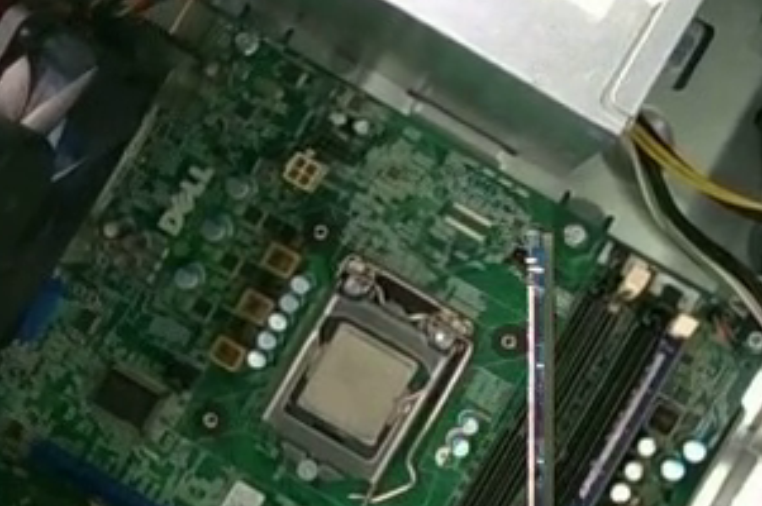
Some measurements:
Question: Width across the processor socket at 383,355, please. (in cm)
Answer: I'd put it at 5.1 cm.

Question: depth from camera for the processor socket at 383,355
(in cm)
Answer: It's about 34.1 cm away.

